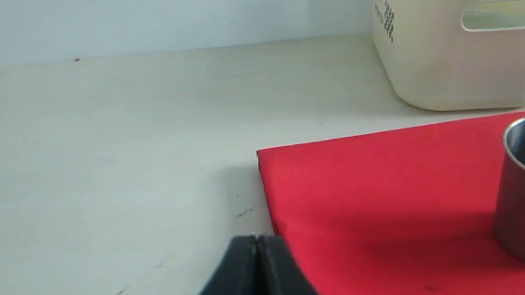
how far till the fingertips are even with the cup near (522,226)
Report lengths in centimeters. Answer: The cup near (522,226) is 15.3 cm ahead.
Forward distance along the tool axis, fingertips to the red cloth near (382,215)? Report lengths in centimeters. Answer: About 20.6 cm.
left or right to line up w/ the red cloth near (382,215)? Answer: Right for the red cloth near (382,215).
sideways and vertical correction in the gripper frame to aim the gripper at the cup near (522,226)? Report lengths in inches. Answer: Shift 6.6 in right and 3.0 in down.
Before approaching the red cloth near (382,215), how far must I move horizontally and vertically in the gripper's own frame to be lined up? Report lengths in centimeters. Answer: Go 9.6 cm right and 9.8 cm down.
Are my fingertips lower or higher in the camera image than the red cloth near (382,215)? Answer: In the camera image, the fingertips appear lower than the red cloth near (382,215).
